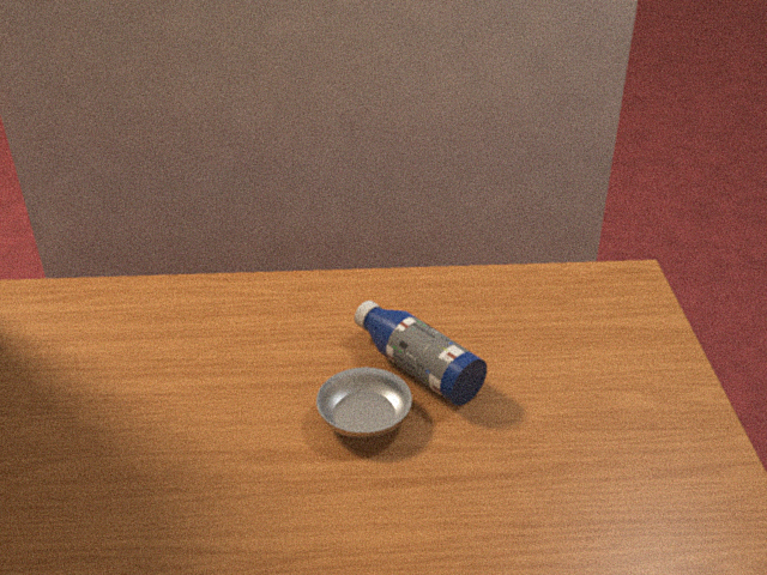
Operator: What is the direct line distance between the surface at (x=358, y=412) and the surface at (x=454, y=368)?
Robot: 102 mm
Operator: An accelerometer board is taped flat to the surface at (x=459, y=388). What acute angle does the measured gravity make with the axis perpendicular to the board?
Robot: 89°
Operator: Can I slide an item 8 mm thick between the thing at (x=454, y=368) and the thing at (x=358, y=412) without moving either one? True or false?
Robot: true
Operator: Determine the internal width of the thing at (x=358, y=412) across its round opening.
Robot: 88 mm
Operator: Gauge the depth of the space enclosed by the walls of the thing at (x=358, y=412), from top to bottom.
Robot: 18 mm
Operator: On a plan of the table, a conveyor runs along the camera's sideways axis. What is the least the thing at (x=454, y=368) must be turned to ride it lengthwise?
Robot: 47°
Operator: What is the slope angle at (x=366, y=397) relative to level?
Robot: 1°
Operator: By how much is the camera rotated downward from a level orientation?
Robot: 36°
